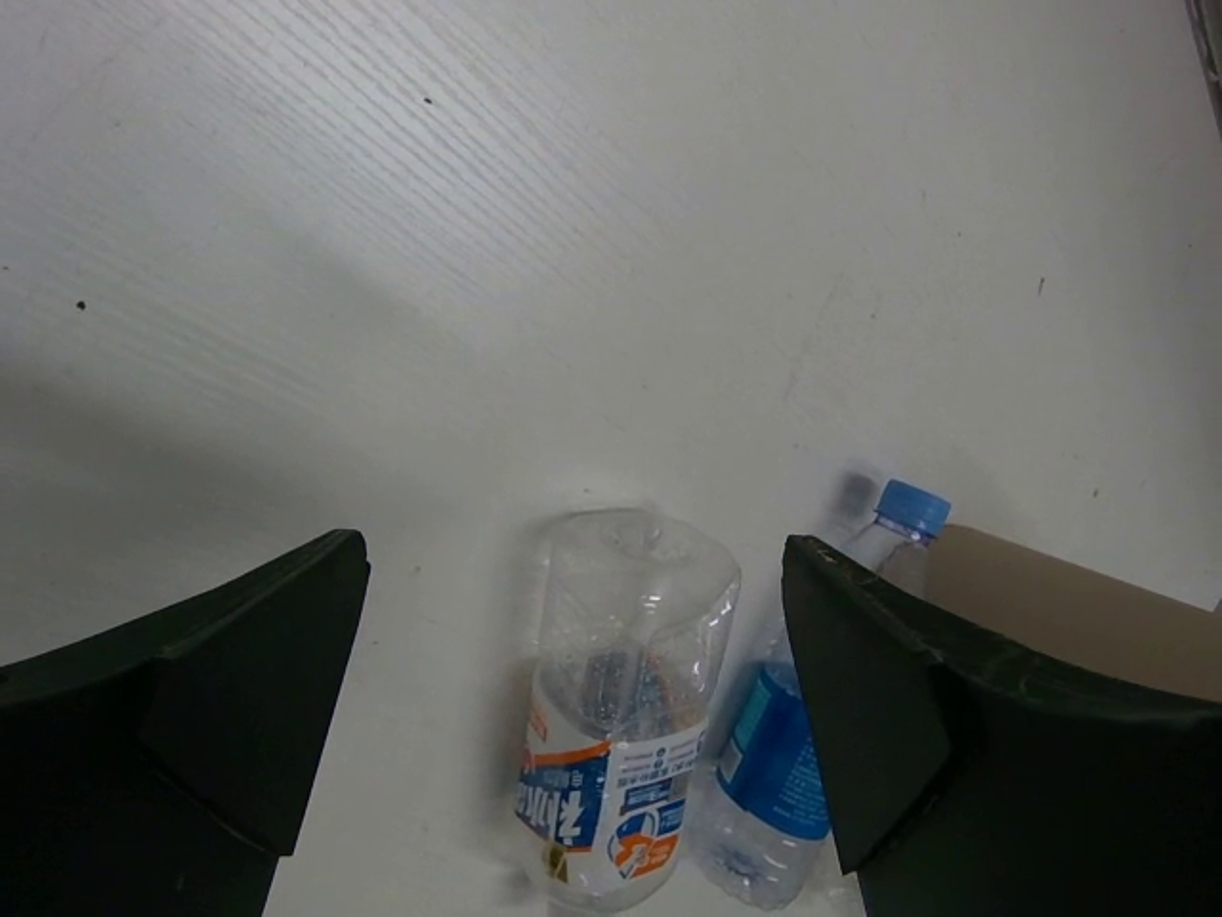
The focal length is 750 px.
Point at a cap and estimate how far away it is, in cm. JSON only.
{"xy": [905, 505], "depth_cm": 36.4}
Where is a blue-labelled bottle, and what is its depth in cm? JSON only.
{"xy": [760, 830], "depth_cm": 36.6}
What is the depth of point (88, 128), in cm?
18.9
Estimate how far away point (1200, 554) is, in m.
0.70
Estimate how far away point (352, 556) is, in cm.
14.7
